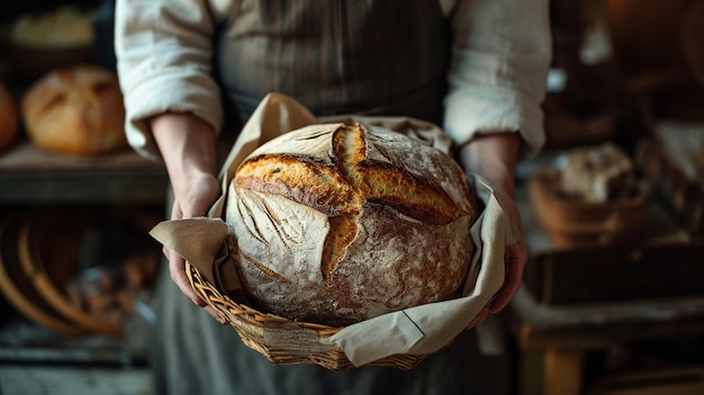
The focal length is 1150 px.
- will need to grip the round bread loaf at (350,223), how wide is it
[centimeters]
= 24.6
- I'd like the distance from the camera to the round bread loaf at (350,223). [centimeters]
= 113.7
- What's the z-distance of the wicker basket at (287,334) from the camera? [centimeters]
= 108.7
